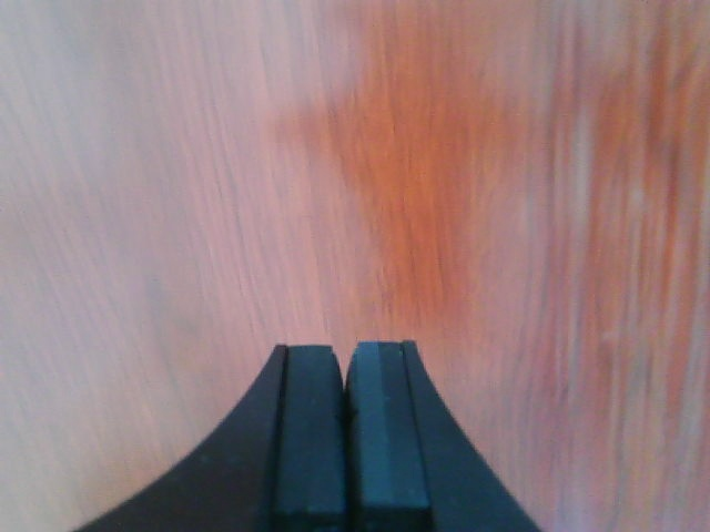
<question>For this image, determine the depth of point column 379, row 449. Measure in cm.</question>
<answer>The depth is 8 cm.</answer>
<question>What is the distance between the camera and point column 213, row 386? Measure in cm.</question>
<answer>I'd estimate 27 cm.</answer>
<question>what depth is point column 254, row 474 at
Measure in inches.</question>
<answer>3 in from the camera.</answer>
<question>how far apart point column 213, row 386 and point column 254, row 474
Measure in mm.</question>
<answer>About 216 mm.</answer>
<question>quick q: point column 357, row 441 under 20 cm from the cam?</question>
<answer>Yes.</answer>
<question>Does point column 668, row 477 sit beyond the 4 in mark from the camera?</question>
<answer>Yes.</answer>
